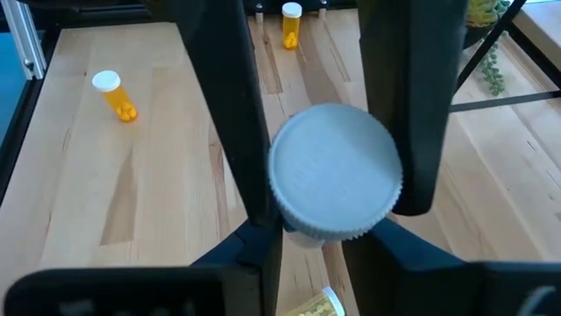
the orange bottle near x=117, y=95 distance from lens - 31.5 cm.
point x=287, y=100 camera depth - 38.1 cm.
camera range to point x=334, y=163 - 6.1 cm.
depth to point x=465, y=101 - 39.7 cm.
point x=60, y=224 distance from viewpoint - 28.1 cm.
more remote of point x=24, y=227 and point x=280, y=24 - Point x=280, y=24.
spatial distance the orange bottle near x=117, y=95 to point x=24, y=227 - 16.0 cm.
